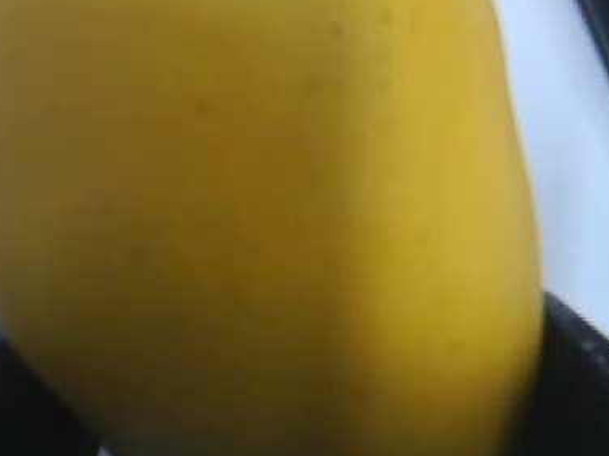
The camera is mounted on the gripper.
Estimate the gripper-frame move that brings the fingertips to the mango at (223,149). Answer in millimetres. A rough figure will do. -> left by 7 mm, up by 48 mm and back by 39 mm
